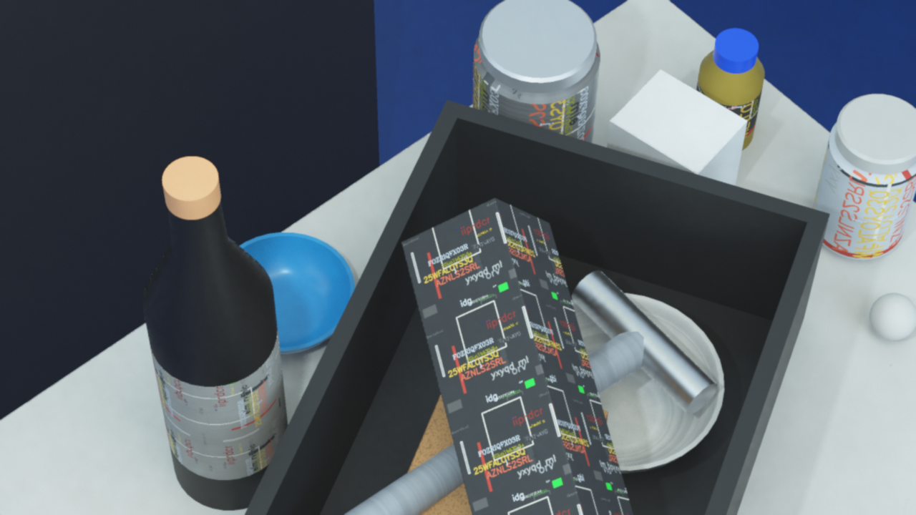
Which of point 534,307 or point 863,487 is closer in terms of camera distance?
point 534,307

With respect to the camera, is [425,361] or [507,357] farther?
[425,361]

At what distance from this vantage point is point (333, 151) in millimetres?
2218

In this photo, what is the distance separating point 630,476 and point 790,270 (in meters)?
0.17

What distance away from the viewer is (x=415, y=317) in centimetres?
148.6

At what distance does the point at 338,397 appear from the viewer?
1.35 metres

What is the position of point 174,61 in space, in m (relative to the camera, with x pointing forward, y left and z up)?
(1.935, 0.249, 0.173)

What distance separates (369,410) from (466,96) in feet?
3.59

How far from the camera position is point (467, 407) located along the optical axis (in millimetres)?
1279

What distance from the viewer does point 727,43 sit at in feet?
4.95

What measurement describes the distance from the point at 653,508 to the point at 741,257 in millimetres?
177

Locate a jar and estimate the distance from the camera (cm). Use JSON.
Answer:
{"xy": [869, 177], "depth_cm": 144.2}

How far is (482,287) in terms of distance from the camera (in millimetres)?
1291

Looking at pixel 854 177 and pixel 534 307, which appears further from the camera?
pixel 854 177

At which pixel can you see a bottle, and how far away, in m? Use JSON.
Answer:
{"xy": [213, 347], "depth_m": 1.249}

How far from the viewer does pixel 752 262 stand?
56.81 inches

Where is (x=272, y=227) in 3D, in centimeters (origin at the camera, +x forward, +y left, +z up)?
(223.3, 18.9, 3.0)

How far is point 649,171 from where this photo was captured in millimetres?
1412

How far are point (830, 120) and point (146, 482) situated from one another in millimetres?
1272
